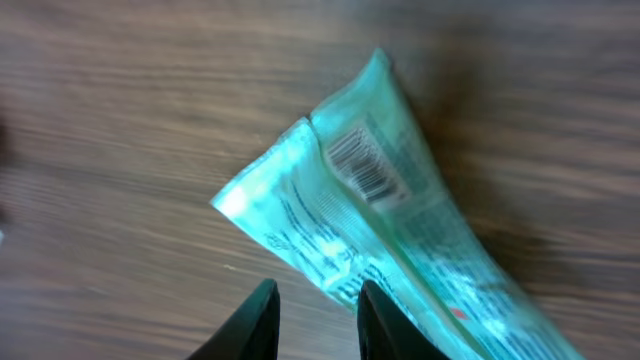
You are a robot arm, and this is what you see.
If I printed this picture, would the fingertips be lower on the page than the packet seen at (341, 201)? yes
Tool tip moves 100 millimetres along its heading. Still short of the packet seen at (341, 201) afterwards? no
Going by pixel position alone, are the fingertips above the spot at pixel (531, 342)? yes
